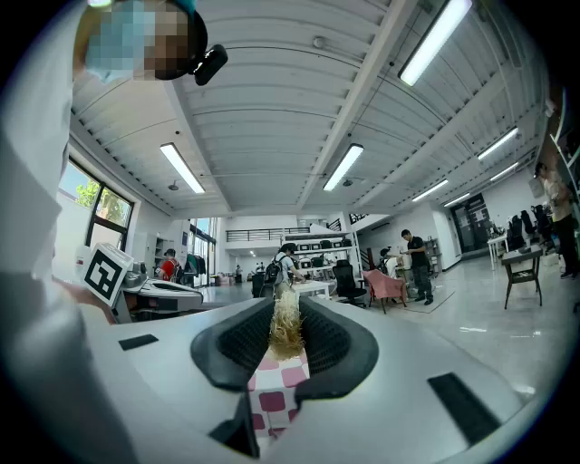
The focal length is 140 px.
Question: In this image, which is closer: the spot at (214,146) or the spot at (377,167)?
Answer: spot at (214,146)

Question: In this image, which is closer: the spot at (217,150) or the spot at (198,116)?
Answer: spot at (198,116)

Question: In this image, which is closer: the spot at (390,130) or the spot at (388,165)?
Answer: spot at (390,130)

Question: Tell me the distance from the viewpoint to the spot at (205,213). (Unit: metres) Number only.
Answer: 3.48

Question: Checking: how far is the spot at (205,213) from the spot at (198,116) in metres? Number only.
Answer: 2.71

